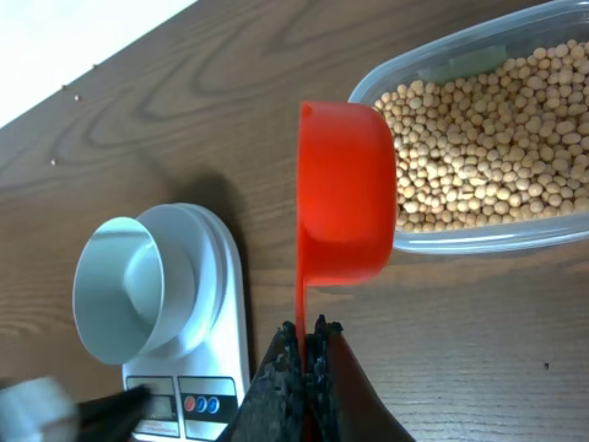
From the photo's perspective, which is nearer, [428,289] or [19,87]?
[428,289]

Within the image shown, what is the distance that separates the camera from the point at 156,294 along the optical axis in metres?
0.368

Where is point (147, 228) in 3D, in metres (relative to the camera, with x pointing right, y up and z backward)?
(-0.116, -0.006, -0.316)

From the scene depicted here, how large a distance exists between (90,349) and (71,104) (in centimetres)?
38.9

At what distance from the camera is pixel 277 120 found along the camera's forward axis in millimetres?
368

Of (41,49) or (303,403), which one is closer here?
(303,403)

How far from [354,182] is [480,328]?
21.0cm

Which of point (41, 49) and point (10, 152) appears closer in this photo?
point (41, 49)

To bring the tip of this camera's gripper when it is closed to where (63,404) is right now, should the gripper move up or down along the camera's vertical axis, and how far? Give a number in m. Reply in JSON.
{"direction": "down", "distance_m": 0.074}

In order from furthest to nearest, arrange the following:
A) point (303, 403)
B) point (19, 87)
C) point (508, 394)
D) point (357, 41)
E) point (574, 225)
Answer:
1. point (19, 87)
2. point (357, 41)
3. point (508, 394)
4. point (574, 225)
5. point (303, 403)

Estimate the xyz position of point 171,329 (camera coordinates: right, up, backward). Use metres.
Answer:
(-0.098, -0.086, -0.317)

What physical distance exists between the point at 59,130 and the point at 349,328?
512mm

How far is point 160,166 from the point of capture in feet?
1.464

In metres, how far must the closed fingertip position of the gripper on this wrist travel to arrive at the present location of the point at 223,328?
0.258

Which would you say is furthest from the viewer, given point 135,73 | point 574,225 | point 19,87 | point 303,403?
point 19,87

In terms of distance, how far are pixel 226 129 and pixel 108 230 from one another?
14.7cm

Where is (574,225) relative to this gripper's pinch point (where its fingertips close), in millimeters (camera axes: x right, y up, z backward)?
(131, 32, -89)

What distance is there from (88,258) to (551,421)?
1.211ft

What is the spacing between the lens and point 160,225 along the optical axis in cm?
37.3

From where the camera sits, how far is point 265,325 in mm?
344

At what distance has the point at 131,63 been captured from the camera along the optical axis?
0.502 metres

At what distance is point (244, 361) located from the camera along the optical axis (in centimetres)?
33.3

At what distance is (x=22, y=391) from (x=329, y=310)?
0.677ft

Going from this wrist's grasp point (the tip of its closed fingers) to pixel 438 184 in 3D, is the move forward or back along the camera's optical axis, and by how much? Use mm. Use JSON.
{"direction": "forward", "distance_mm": 140}

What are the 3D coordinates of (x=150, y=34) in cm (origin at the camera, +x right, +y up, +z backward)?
(-17.9, 23.1, -49.1)

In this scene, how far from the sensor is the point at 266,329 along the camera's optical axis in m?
0.344

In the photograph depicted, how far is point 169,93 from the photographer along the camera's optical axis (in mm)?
455
